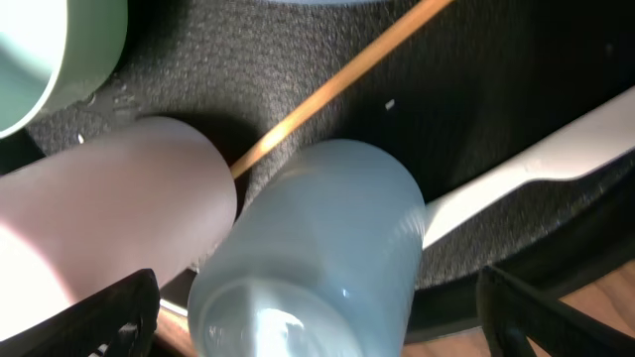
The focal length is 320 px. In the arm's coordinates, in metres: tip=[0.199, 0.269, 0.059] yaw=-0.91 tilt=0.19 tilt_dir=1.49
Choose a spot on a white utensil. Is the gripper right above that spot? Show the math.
White utensil: at (536, 169)
Going straight down, the gripper lands at: (313, 295)
Offset right in the picture ≈ 0.085 m
Offset up in the picture ≈ 0.025 m
Picture right, in the arm's axes = (cos(yaw), sin(yaw)) = (cos(-0.91), sin(-0.91)) = (0.614, -0.790)
Picture up, in the arm's axes = (-sin(yaw), cos(yaw)) = (0.790, 0.614)
Move = offset right × picture right + offset up × picture up = 0.085 × (0.614, -0.790) + 0.025 × (0.790, 0.614) = (0.072, -0.052) m
Target = tip + move = (0.199, 0.269) + (0.072, -0.052) = (0.271, 0.217) m
Length of the move = √(0.072² + (-0.052)²) = 0.089 m
Lined up (within 0.02 m)? 0.089 ≥ 0.02, so no
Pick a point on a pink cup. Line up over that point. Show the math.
Pink cup: at (110, 218)
Going straight down, the gripper lands at: (313, 295)
Offset right in the picture ≈ -0.067 m
Offset up in the picture ≈ 0.018 m
Picture right, in the arm's axes = (cos(yaw), sin(yaw)) = (cos(-0.91), sin(-0.91)) = (0.614, -0.790)
Picture up, in the arm's axes = (-sin(yaw), cos(yaw)) = (0.790, 0.614)
Move = offset right × picture right + offset up × picture up = -0.067 × (0.614, -0.790) + 0.018 × (0.790, 0.614) = (-0.027, 0.064) m
Target = tip + move = (0.199, 0.269) + (-0.027, 0.064) = (0.172, 0.333) m
Length of the move = √((-0.027)² + 0.064²) = 0.069 m
Lined up already (within 0.02 m)? 0.069 ≥ 0.02, so no
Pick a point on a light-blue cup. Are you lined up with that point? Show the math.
Light-blue cup: at (317, 249)
Going straight down, the gripper lands at: (313, 295)
Offset right in the picture ≈ 0.001 m
Offset up in the picture ≈ 0.017 m
Picture right, in the arm's axes = (cos(yaw), sin(yaw)) = (cos(-0.91), sin(-0.91)) = (0.614, -0.790)
Picture up, in the arm's axes = (-sin(yaw), cos(yaw)) = (0.790, 0.614)
Move = offset right × picture right + offset up × picture up = 0.001 × (0.614, -0.790) + 0.017 × (0.790, 0.614) = (0.014, 0.010) m
Target = tip + move = (0.199, 0.269) + (0.014, 0.010) = (0.213, 0.279) m
Length of the move = √(0.014² + 0.010²) = 0.017 m
Lined up (within 0.02 m)? 0.017 < 0.02, so yes
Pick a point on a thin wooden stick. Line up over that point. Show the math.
Thin wooden stick: at (337, 83)
Going straight down, the gripper lands at: (313, 295)
Offset right in the picture ≈ 0.000 m
Offset up in the picture ≈ 0.058 m
Picture right, in the arm's axes = (cos(yaw), sin(yaw)) = (cos(-0.91), sin(-0.91)) = (0.614, -0.790)
Picture up, in the arm's axes = (-sin(yaw), cos(yaw)) = (0.790, 0.614)
Move = offset right × picture right + offset up × picture up = 0.000 × (0.614, -0.790) + 0.058 × (0.790, 0.614) = (0.046, 0.036) m
Target = tip + move = (0.199, 0.269) + (0.046, 0.036) = (0.245, 0.305) m
Length of the move = √(0.046² + 0.036²) = 0.058 m
Lined up already (within 0.02 m)? 0.058 ≥ 0.02, so no
